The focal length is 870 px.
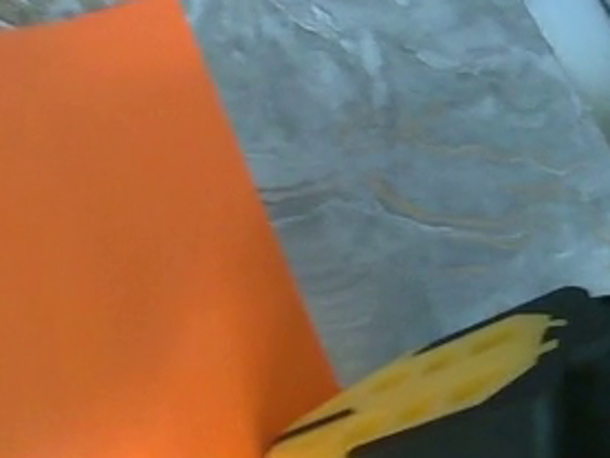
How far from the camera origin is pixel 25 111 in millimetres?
156

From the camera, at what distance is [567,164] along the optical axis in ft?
0.761

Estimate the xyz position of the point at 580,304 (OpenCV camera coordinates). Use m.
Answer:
(0.051, 0.014, 0.161)

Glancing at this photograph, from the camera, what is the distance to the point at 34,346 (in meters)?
0.152

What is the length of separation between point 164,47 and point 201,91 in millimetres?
11

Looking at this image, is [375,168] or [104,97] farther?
[375,168]

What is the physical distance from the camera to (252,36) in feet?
0.609

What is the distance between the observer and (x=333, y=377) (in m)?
0.190

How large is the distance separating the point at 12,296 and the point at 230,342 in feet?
0.150

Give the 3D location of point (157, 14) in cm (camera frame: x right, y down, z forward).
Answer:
(-2.9, -4.2, 17.4)

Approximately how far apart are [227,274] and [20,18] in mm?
62

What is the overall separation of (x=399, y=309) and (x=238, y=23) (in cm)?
7.2

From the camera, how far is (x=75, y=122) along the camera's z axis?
0.162m

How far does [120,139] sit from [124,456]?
0.197 ft

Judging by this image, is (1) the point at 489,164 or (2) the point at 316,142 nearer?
(2) the point at 316,142

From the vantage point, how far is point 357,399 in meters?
0.172

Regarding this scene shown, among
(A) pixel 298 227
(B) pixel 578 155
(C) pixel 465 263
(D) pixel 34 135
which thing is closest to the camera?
(D) pixel 34 135

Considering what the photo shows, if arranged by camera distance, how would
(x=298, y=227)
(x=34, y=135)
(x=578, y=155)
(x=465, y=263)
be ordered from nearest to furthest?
1. (x=34, y=135)
2. (x=298, y=227)
3. (x=465, y=263)
4. (x=578, y=155)

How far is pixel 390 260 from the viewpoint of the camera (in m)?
0.200

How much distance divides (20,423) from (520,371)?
8.7 centimetres

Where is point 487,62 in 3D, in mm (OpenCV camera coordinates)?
(45, -40, 219)

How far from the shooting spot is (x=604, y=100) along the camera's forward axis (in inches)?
4.47

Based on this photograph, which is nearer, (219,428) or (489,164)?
(219,428)
